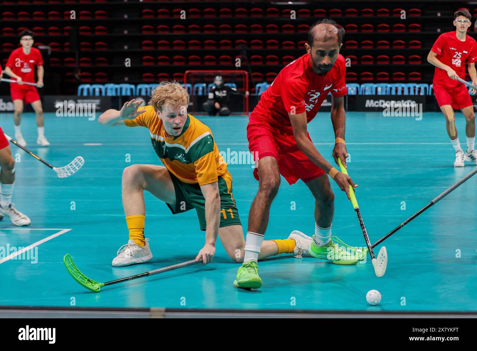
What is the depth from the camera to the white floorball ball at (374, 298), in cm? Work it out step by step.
Edges: (373, 289), (373, 305)
Actual size across the view: about 8.5 cm
Apparent size = 305 - 289 = 16 px
Focal length: about 590 px
Depth = focal length * actual size / apparent size = 590 * 8.5 / 16 = 313.4 cm
